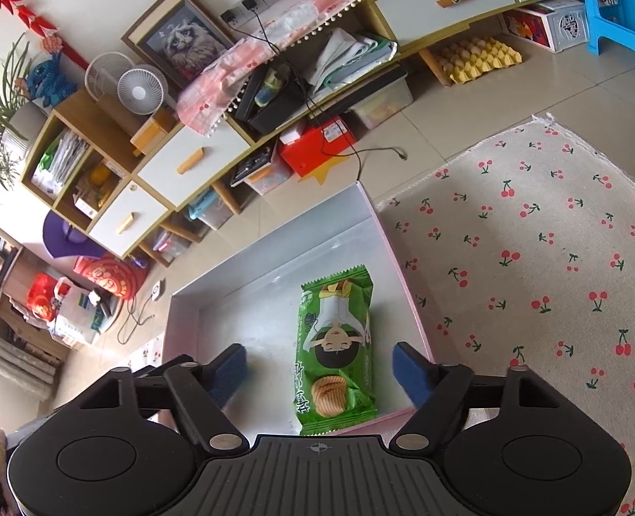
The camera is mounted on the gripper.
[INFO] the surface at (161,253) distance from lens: 127.9 cm
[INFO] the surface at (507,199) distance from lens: 22.9 cm
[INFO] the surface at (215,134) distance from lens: 89.5 cm
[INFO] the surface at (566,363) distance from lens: 14.4 cm
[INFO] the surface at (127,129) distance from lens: 91.2 cm
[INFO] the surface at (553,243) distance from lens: 18.6 cm
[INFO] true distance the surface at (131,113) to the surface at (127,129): 5.8 cm
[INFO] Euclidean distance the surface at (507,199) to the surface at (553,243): 5.9 cm
